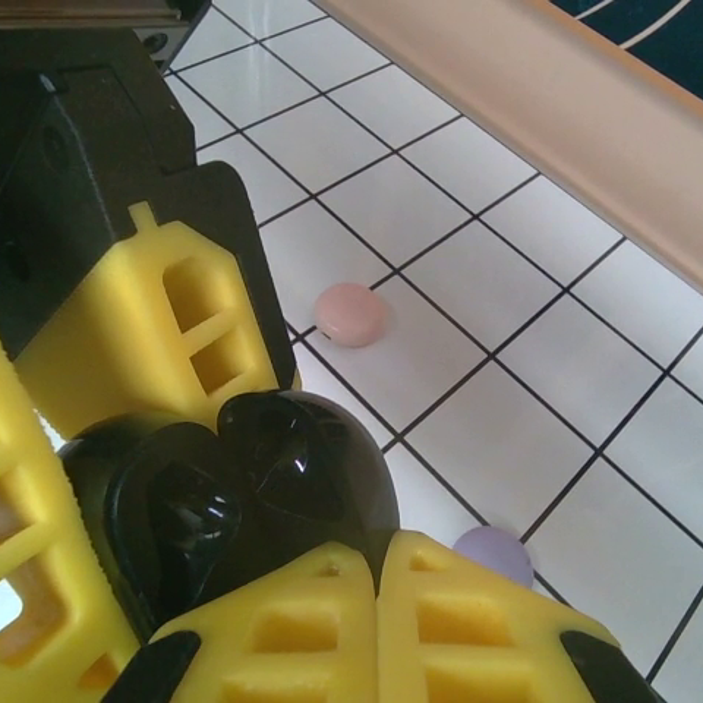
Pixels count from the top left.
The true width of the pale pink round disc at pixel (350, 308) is 52 mm.
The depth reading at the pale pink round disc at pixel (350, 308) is 411 mm.
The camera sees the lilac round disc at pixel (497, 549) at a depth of 333 mm.
